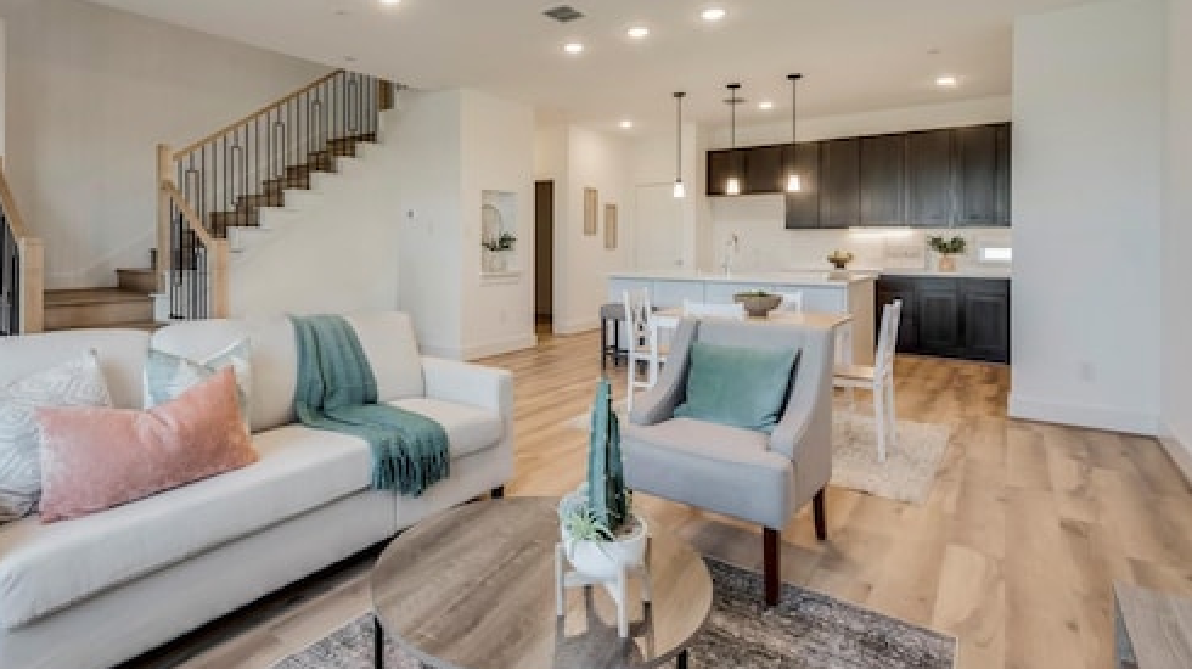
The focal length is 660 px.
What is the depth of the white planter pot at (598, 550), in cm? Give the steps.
Opposite edges: (559, 548), (648, 539)
True span ~ 20.1 cm
Apparent span = sqrt((648 - 559)**2 + (548 - 539)**2) = 89 px
Distance = focal length * true span / apparent span = 660 * 20.1 / 89 = 149.1 cm
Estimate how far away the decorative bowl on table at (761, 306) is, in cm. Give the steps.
Opposite edges: (734, 299), (783, 300)
True span ~ 30.1 cm
Apparent span = sqrt((783 - 734)**2 + (300 - 299)**2) = 49 px
Distance = focal length * true span / apparent span = 660 * 30.1 / 49 = 405.4 cm
